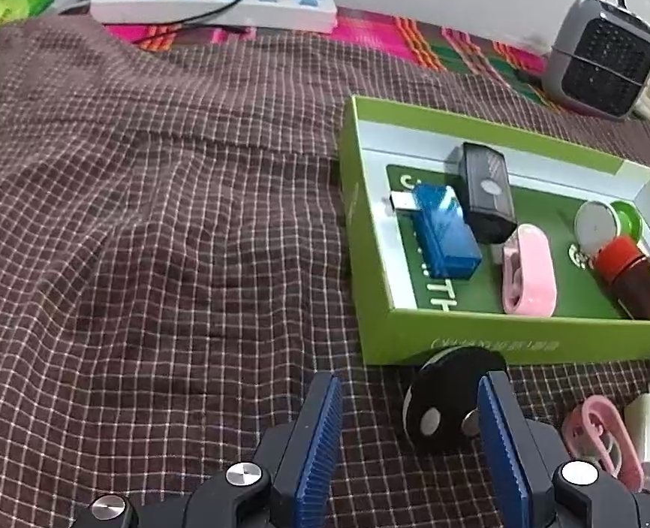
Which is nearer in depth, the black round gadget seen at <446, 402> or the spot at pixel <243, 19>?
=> the black round gadget seen at <446, 402>
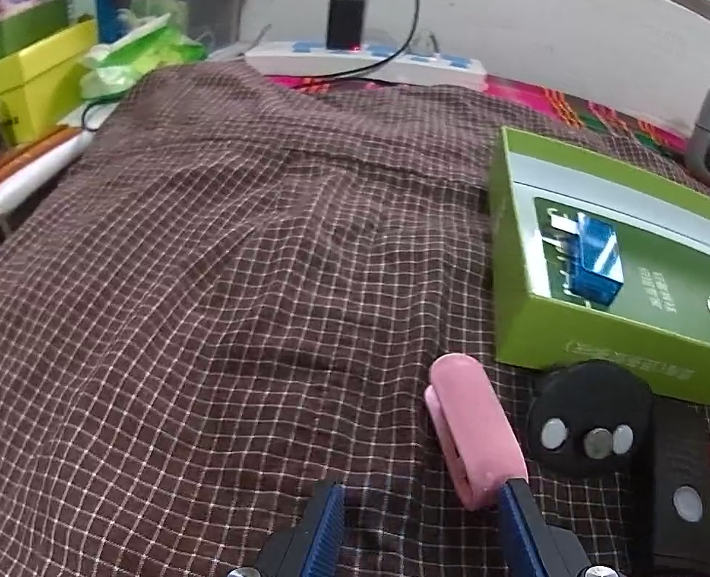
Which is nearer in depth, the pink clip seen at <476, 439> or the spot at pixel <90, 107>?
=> the pink clip seen at <476, 439>
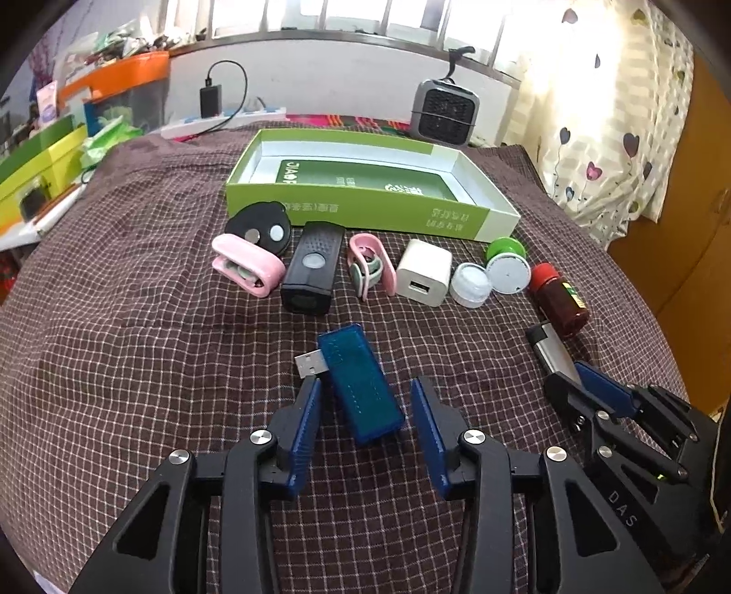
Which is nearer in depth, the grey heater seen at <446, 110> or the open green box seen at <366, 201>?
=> the open green box
